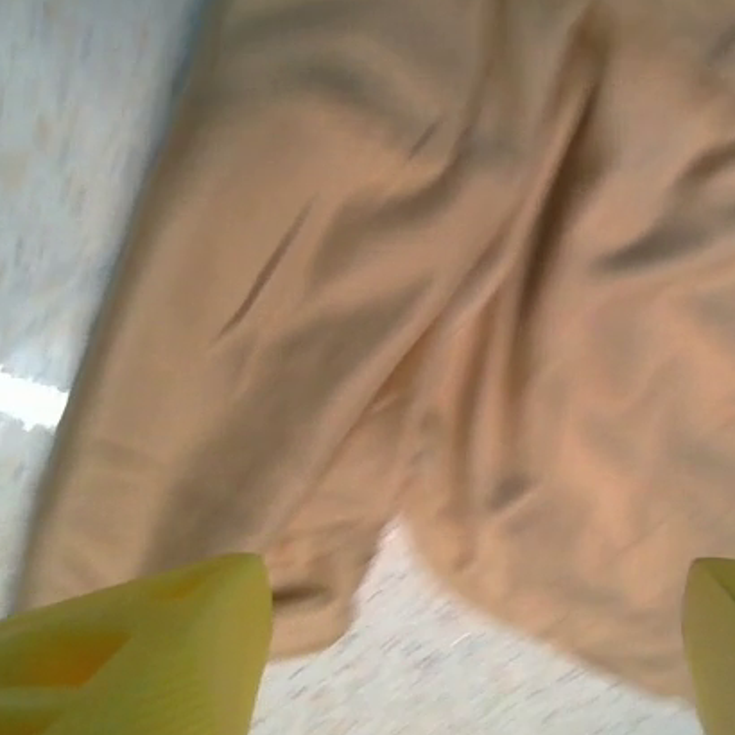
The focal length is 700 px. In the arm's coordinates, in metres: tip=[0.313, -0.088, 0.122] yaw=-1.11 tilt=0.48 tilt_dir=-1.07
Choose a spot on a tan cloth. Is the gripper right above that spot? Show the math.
Tan cloth: pixel (596, 241)
Going straight down, the gripper lands at: (280, 300)
Gap right in the image ≈ 0.099 m
Gap up in the image ≈ 0.001 m
Image right, in the arm's axes = (cos(yaw), sin(yaw)) = (cos(-1.11), sin(-1.11)) = (0.445, -0.896)
Image up, in the arm's axes = (-sin(yaw), cos(yaw)) = (0.896, 0.445)
Move = gap right * image right + gap up * image up = 0.099 * (0.445, -0.896) + 0.001 * (0.896, 0.445) = (0.045, -0.088) m
Target = tip + move = (0.313, -0.088) + (0.045, -0.088) = (0.358, -0.176) m
Distance to move = sqrt(0.045^2 + (-0.088)^2) = 0.099 m
Lined up (within 0.02 m)? 0.099 >= 0.02, so no
